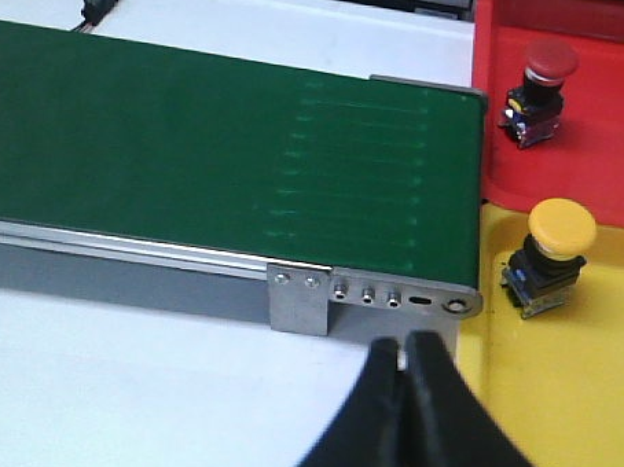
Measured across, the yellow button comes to 3.6cm.
